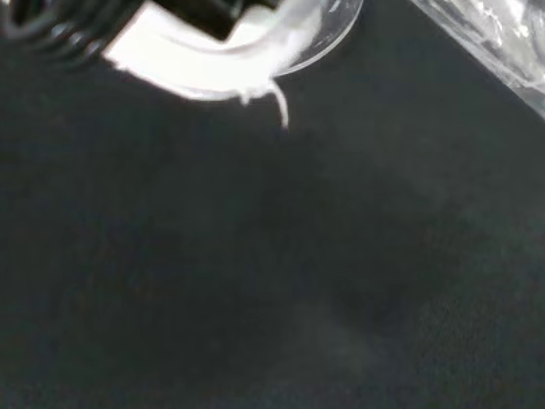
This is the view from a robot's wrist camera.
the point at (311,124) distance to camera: 0.240 meters
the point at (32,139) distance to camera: 0.256 meters
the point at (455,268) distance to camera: 0.219 meters
